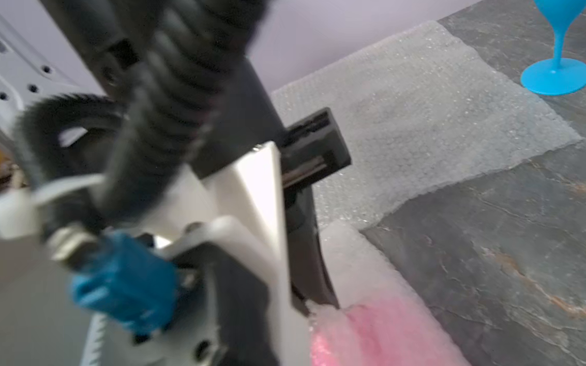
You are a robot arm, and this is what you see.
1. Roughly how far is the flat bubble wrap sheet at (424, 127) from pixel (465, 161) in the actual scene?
It comes to 7.7cm.
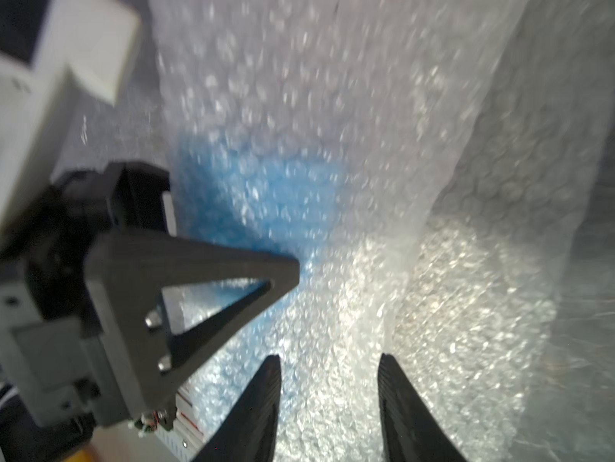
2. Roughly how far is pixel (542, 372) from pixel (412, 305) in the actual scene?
It comes to 7.1cm.
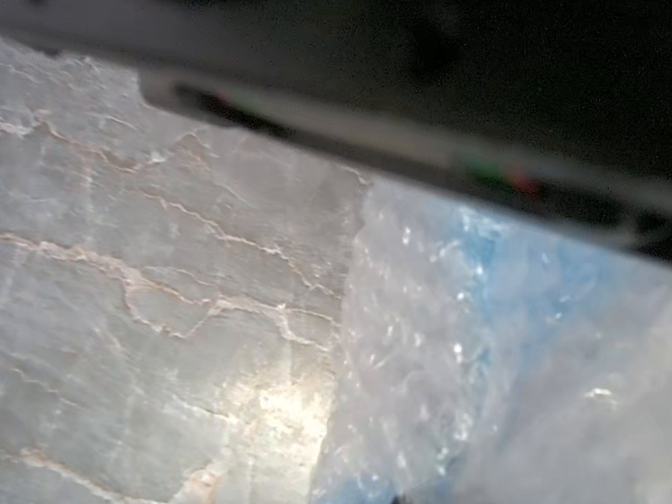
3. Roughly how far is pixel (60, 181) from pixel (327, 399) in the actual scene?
It comes to 12.4cm.
